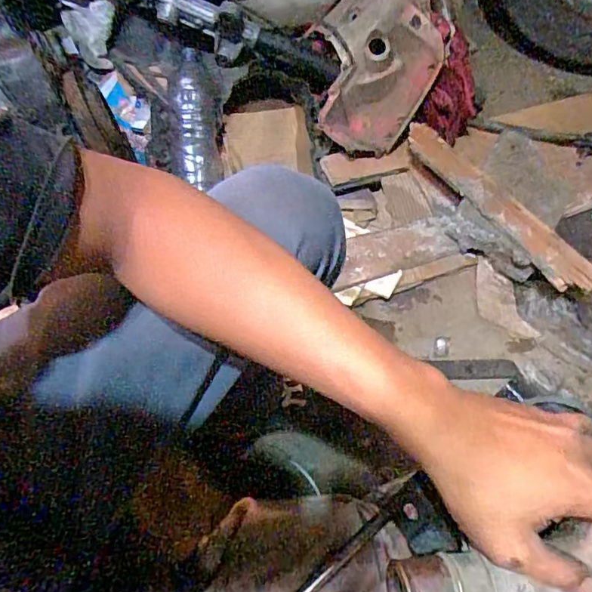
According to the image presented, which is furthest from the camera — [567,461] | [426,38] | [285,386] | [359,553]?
[426,38]

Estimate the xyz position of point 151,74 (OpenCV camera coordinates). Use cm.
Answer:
(-28.6, -44.0, 94.2)

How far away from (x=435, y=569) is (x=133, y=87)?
93.7 centimetres

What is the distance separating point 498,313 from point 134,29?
0.84 meters

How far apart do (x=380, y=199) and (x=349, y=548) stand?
0.60 metres

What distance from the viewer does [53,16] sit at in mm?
868

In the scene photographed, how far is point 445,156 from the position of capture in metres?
0.88

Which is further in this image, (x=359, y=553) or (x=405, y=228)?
(x=405, y=228)

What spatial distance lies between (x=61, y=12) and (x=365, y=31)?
0.56m

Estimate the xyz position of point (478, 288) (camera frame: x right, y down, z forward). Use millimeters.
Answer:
(325, -15, 866)

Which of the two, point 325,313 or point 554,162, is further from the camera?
point 554,162

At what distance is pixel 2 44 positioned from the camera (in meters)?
0.64

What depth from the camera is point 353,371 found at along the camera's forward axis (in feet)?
0.96

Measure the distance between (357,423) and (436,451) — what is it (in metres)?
0.49

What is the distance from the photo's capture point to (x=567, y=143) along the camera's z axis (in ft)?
3.12

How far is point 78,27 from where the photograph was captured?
2.893 ft

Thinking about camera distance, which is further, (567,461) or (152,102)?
(152,102)

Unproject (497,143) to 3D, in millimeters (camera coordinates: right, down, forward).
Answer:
(384, -291, 903)

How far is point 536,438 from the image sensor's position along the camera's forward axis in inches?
11.50

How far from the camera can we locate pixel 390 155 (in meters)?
0.93

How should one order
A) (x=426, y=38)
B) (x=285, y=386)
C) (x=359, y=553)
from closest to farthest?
(x=359, y=553) < (x=285, y=386) < (x=426, y=38)

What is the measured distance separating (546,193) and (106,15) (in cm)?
85.8

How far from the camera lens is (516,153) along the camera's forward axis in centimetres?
88.6
